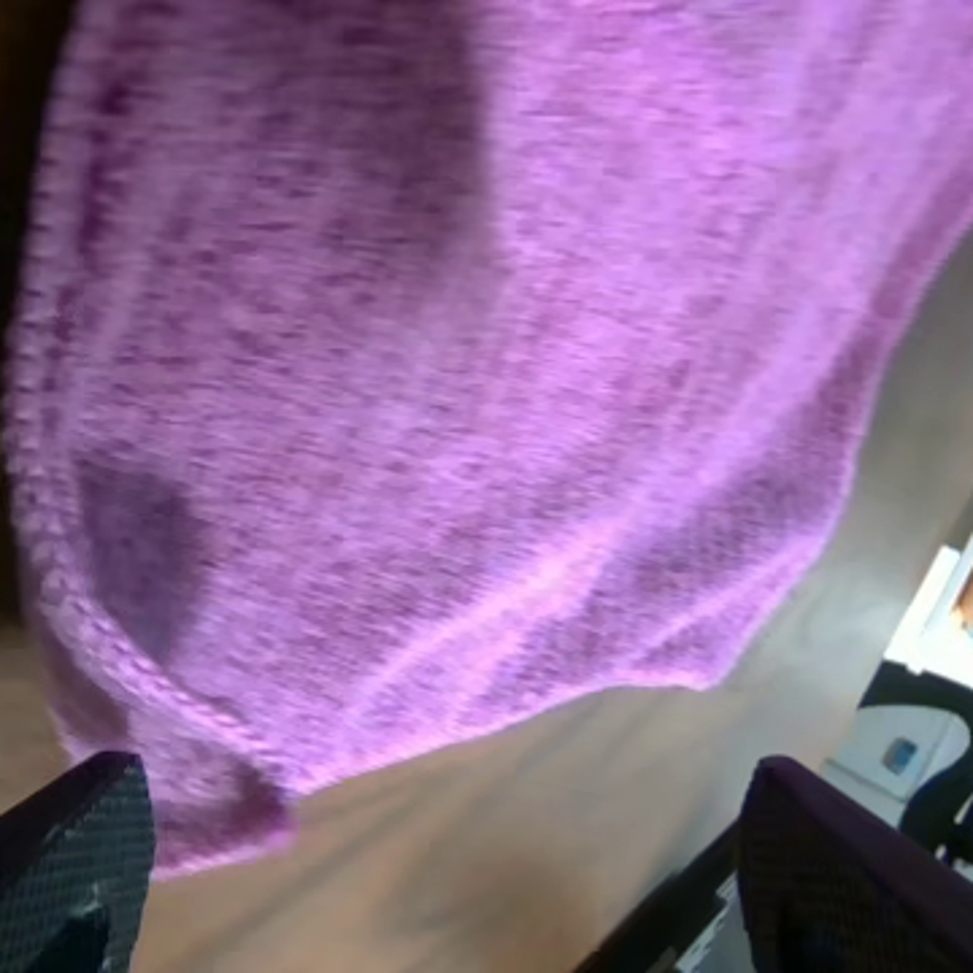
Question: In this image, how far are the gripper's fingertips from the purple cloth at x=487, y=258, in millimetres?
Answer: 84

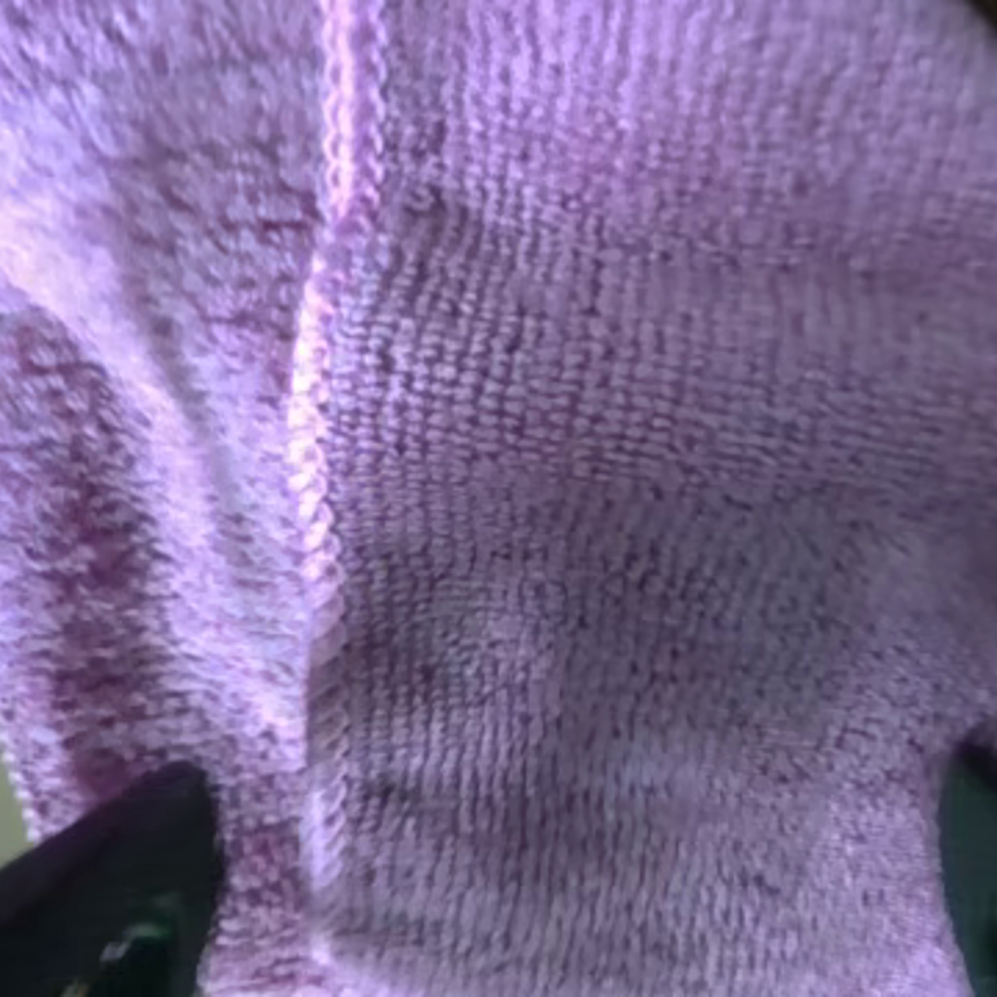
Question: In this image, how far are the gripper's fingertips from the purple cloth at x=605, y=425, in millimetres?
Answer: 43

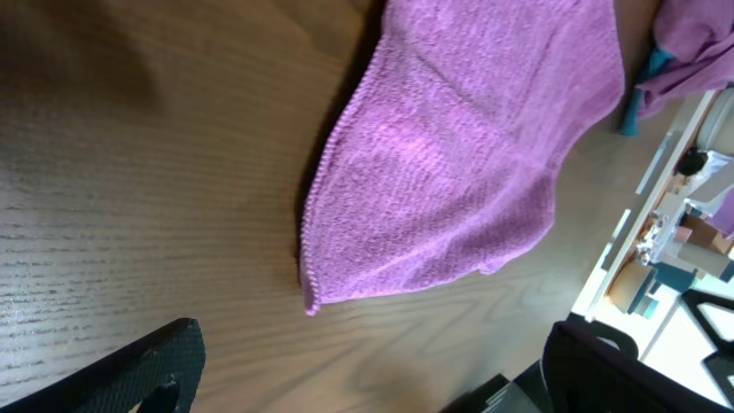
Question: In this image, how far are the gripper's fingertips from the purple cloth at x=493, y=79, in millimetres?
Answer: 212

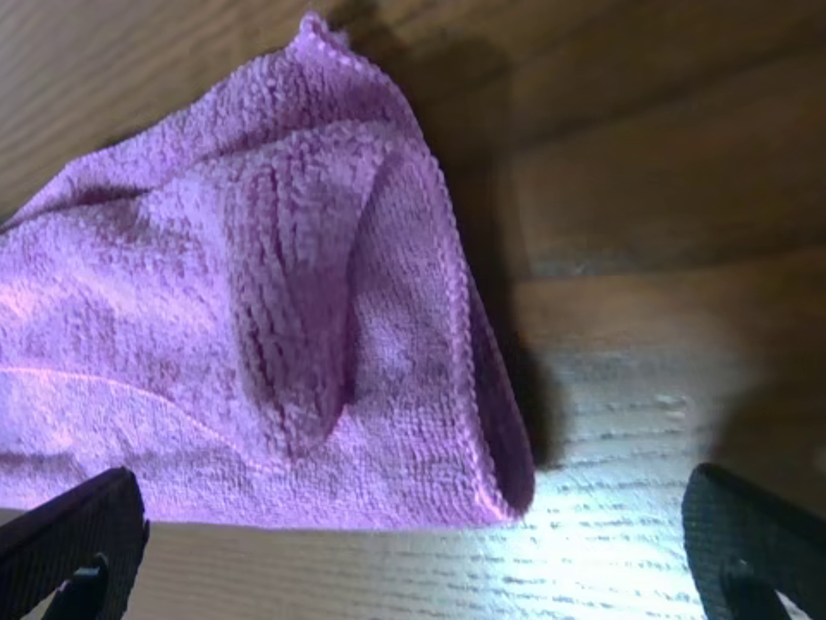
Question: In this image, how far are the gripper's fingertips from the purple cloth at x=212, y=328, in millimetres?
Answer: 77

